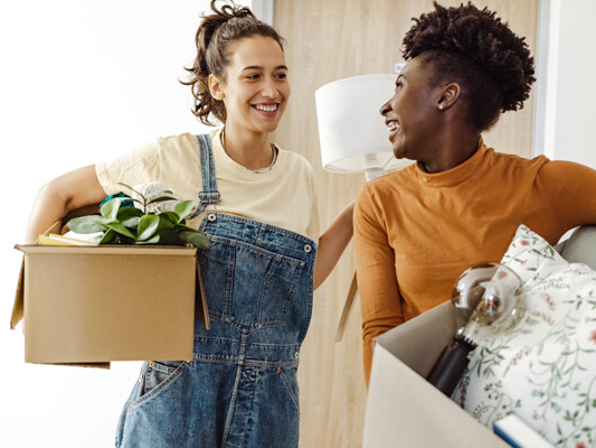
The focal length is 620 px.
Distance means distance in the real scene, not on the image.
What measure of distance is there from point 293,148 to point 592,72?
998 mm

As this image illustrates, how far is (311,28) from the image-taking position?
2.22 m

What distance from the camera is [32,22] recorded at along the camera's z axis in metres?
1.88

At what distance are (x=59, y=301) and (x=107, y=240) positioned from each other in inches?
4.4

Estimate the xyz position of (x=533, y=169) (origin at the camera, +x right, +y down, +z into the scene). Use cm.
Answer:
(37, -9, 97)

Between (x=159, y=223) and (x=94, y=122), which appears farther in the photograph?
(x=94, y=122)

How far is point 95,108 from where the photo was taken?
1993mm

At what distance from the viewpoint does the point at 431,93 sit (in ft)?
3.35

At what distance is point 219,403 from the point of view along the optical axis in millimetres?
1182

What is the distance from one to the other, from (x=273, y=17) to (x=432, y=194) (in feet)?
4.76

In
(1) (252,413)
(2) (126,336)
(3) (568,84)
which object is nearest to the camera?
(2) (126,336)

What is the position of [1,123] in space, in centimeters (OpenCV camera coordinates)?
(-87, -29, 185)

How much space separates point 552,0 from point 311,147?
0.92 meters

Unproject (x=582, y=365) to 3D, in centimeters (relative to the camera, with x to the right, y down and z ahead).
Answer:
(27, 13, 58)

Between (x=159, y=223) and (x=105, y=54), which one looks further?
(x=105, y=54)

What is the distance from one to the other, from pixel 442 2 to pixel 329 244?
1.15 m

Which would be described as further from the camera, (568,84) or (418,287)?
(568,84)

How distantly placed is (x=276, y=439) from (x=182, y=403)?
20cm

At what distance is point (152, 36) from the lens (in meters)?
2.03

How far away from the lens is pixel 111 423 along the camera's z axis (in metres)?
1.96

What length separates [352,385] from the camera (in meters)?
2.16

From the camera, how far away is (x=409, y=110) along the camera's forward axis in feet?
3.39

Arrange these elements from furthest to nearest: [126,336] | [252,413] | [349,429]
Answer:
[349,429]
[252,413]
[126,336]
